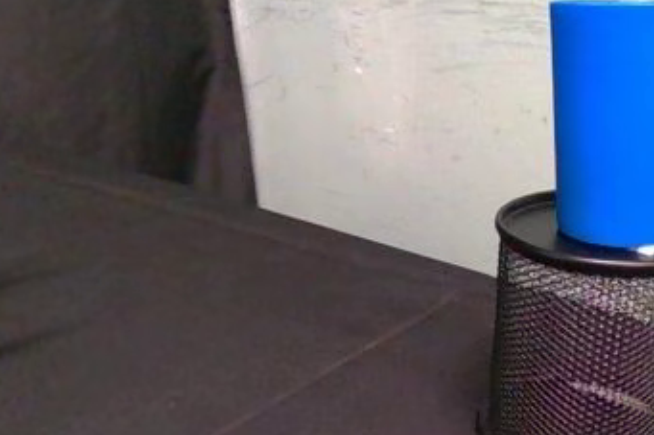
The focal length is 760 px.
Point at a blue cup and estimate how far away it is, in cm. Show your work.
Pixel: (635, 64)
Opposite edges: (640, 246), (645, 3)
Size in the image = sqrt((645 - 640)^2 + (246 - 3)^2) = 243 px
Real size ≈ 8.3 cm
Depth = focal length * real size / size in the image = 760 * 8.3 / 243 = 26.0 cm
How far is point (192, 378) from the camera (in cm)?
37.8
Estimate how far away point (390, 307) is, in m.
0.454
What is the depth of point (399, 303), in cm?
46.0
